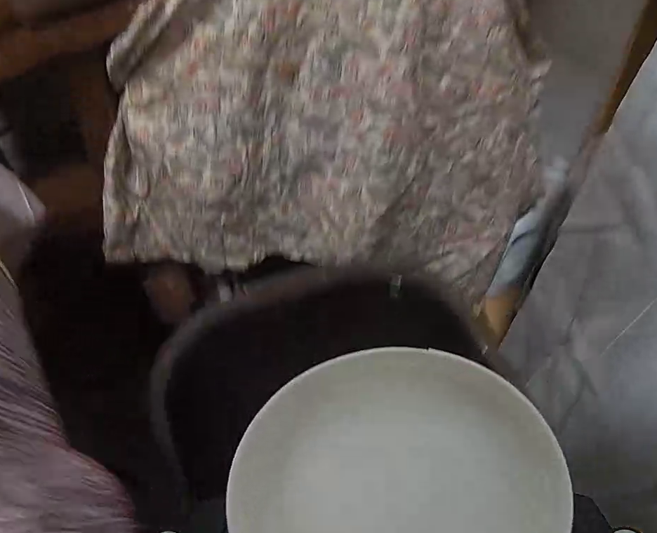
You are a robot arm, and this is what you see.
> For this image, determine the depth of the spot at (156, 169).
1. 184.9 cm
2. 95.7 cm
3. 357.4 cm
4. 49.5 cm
4
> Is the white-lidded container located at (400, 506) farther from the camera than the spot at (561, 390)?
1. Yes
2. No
2
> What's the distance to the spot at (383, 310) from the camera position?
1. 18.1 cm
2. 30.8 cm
2
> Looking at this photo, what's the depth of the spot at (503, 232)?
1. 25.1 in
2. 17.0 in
1
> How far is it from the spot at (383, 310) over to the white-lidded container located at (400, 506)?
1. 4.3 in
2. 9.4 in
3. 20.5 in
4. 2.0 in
2
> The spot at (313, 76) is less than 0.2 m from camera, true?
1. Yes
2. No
2
